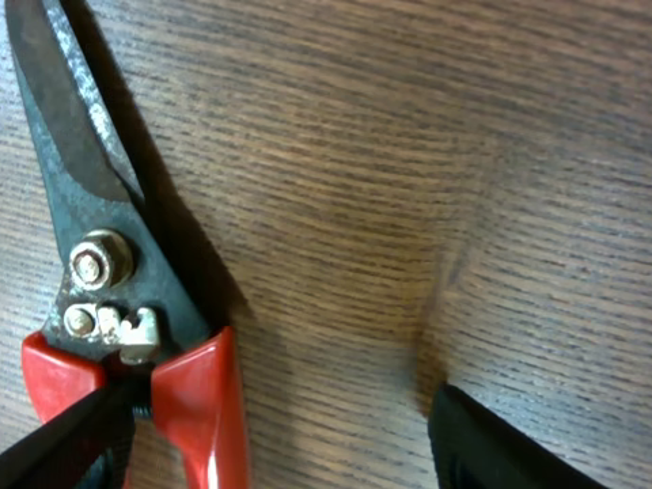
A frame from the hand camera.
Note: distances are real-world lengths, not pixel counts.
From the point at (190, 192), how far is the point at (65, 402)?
5.2 cm
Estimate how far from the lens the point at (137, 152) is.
9.0 cm
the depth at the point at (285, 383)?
10.4 cm
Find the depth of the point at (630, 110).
8.3 cm
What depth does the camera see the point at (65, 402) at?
8.8 cm
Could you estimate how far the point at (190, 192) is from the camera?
9.2 cm
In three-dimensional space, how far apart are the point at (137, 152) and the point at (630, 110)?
9.4 cm
